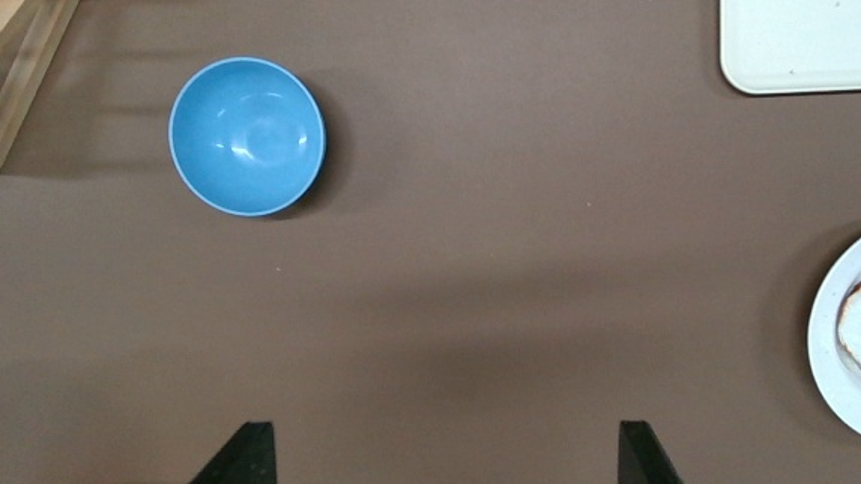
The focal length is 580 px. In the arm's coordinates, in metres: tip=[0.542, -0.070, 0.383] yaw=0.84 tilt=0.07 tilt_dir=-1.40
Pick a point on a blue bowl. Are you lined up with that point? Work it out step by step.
Blue bowl: pixel (248, 140)
Going straight down, the gripper lands at: (491, 222)
Error right in the image ≈ -0.223 m
Error up in the image ≈ 0.082 m
Image right, in the arm's axes = (cos(yaw), sin(yaw)) = (cos(0.84), sin(0.84)) = (0.667, 0.745)
Image up, in the arm's axes = (-sin(yaw), cos(yaw)) = (-0.745, 0.667)
Move = error right × image right + error up × image up = -0.223 × (0.667, 0.745) + 0.082 × (-0.745, 0.667) = (-0.210, -0.111) m
Target = tip + move = (0.542, -0.070) + (-0.210, -0.111) = (0.332, -0.181) m
Distance to move = √((-0.210)² + (-0.111)²) = 0.238 m
Lined up (within 0.02 m)? 0.238 ≥ 0.02, so no
